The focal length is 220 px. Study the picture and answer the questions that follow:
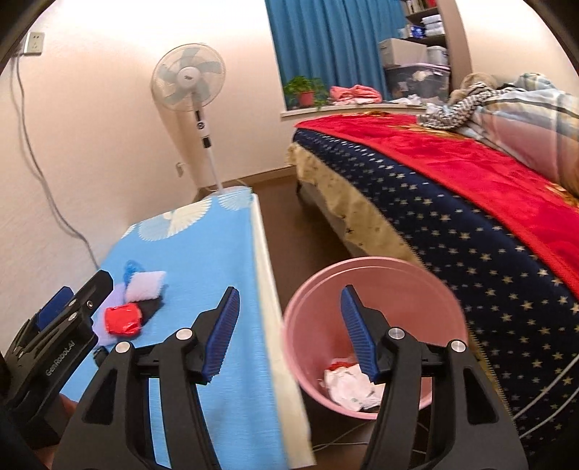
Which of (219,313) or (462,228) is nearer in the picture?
(219,313)

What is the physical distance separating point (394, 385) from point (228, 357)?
23.7 cm

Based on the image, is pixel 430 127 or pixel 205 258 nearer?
pixel 205 258

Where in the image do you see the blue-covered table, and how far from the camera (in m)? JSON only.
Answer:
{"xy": [203, 253], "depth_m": 0.432}

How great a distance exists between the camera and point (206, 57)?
0.878m

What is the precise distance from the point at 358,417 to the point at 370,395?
8.51 inches

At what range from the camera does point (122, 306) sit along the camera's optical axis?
11.59 inches

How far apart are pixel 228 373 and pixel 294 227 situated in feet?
3.056

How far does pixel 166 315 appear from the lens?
0.305m

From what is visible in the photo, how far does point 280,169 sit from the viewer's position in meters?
1.658

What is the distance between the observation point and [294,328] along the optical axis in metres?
0.278

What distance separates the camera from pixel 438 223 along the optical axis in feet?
0.848

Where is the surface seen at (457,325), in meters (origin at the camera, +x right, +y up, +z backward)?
(0.226, -0.118, -0.219)

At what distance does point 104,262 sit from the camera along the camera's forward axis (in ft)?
1.493

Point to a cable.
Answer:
(40, 174)

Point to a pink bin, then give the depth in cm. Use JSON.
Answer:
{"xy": [376, 286], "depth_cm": 35.2}

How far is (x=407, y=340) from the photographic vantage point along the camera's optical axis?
0.068 meters

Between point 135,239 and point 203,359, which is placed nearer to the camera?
point 203,359

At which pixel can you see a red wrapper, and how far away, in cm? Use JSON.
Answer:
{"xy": [122, 318], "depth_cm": 27.2}

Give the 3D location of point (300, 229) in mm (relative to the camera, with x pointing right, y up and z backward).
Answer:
(57, 44, -1104)

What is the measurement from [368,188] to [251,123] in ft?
4.245

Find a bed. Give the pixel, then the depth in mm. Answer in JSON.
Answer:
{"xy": [452, 203], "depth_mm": 233}
